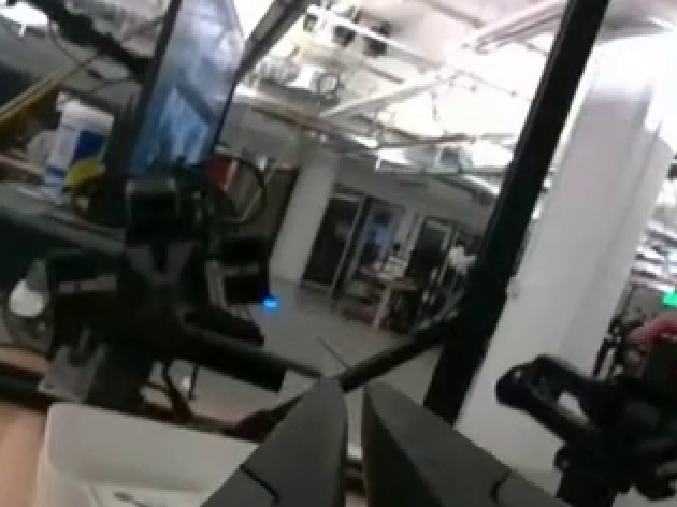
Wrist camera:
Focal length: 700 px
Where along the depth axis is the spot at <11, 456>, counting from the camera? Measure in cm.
That's 48.2 cm.
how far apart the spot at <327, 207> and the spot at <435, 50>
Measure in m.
My estimate is 1.293 m.
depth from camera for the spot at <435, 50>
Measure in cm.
It's roughly 484.5 cm from the lens.
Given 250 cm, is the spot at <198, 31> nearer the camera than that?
Yes
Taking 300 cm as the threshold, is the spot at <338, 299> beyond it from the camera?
Yes
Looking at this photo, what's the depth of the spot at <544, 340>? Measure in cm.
About 400.7 cm.
